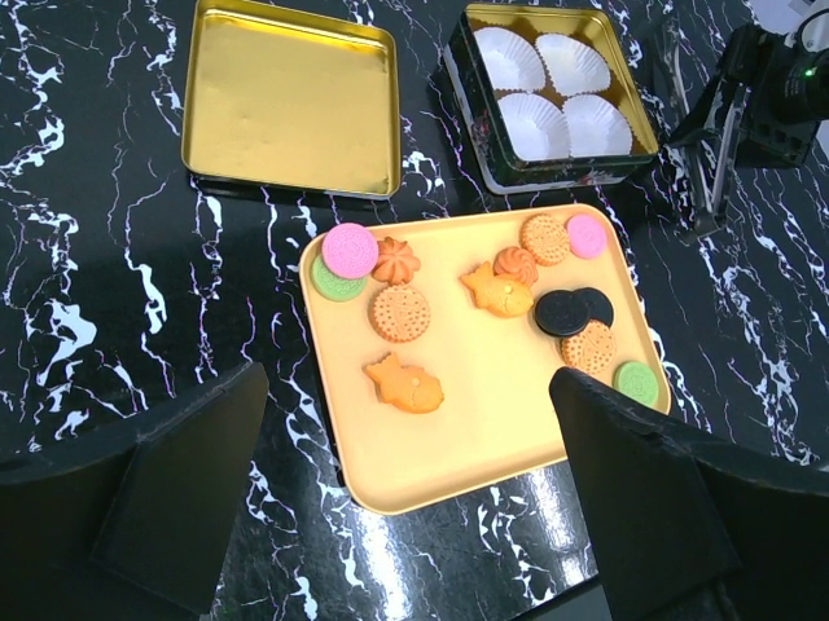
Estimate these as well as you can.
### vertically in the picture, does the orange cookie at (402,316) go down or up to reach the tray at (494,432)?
Down

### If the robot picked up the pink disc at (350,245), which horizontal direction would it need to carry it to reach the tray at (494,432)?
Right

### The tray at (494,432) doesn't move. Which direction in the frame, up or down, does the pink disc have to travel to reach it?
Down

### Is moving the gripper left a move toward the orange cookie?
Yes

